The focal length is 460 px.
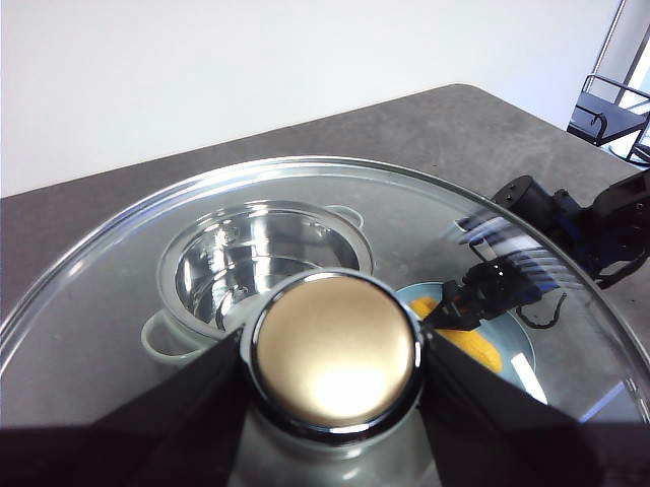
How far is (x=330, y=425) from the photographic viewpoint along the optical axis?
93 mm

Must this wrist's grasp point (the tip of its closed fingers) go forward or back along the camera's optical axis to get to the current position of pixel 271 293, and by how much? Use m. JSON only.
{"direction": "back", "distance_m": 0.022}

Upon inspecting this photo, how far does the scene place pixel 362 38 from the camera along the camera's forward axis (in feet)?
3.307

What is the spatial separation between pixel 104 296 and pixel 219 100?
804 mm

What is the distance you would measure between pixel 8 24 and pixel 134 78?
0.190 metres

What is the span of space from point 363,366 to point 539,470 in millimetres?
42

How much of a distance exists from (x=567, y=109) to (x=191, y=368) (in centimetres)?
191.8

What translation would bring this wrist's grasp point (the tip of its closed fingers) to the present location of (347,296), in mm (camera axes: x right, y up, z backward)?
(4, 14, 23)

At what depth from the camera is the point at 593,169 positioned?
94.2 cm

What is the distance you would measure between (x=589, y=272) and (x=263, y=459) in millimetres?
445

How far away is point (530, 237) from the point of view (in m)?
0.192

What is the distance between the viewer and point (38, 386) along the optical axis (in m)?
0.161

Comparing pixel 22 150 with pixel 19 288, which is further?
pixel 22 150

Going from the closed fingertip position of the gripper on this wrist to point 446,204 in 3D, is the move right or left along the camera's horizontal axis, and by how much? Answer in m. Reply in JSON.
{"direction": "right", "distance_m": 0.050}

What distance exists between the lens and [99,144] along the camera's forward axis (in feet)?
2.705

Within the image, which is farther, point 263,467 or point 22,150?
point 22,150

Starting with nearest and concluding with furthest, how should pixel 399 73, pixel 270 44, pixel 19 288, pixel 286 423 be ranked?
pixel 286 423
pixel 19 288
pixel 270 44
pixel 399 73

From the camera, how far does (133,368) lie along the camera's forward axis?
0.176m

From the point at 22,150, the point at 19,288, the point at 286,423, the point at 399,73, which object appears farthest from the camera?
the point at 399,73

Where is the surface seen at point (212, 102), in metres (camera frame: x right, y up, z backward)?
(-0.234, 0.276, -0.902)

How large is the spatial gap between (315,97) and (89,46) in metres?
0.462

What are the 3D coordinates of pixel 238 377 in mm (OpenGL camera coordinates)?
(-22, -32, -109)

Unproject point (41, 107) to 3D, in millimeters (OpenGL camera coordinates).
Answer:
(-462, 218, -734)

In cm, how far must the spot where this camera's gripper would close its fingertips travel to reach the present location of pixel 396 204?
9.2

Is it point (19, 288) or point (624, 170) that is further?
point (624, 170)

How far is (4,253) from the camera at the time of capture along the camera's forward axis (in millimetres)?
685

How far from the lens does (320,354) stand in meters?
0.101
